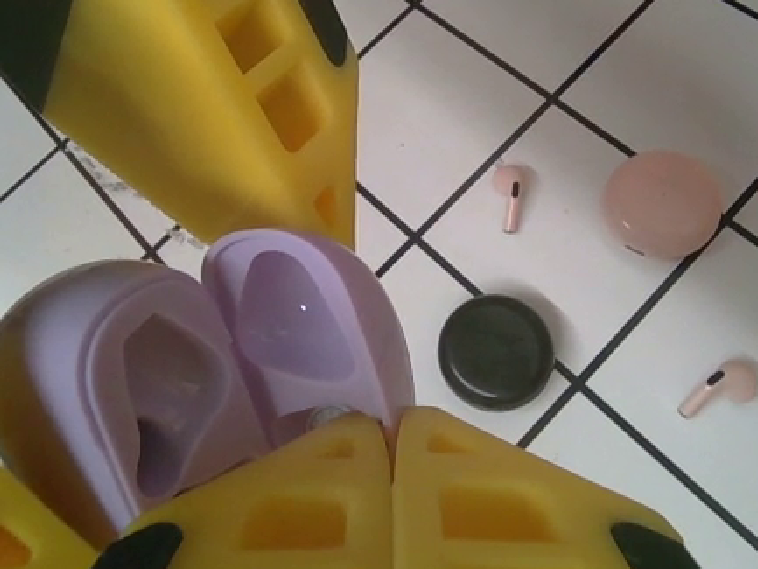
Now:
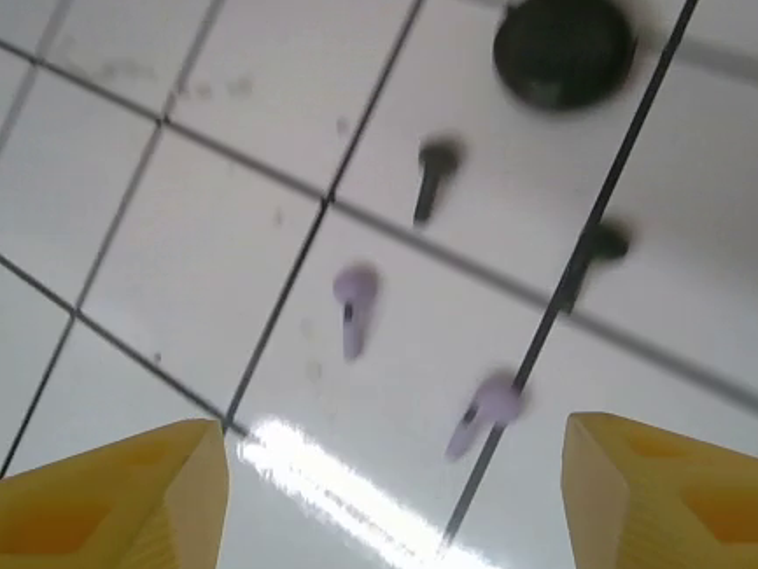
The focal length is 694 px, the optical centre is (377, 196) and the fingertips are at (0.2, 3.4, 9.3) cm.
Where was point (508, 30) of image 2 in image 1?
[463, 313]
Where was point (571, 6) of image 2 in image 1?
[515, 318]
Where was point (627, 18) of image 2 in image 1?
[553, 346]
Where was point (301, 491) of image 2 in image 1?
out of view
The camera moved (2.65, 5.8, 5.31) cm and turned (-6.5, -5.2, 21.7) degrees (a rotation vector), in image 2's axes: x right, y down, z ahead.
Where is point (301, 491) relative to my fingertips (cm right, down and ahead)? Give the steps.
Same point in image 1: out of view, so can't triangulate
Depth by eye: about 26.4 cm
Right of the camera = (x - centre x) * depth / focal length = (301 - 377) * 26.4 / 694 = -2.9 cm
Down from the camera = (y - centre y) * depth / focal length = (491 - 196) * 26.4 / 694 = 11.2 cm
Offset = (right, down, depth) - fingertips = (-2.9, 11.2, 26.4) - (0.2, 3.4, 9.3) = (-3.1, 7.8, 17.1) cm
Between the fingers? no
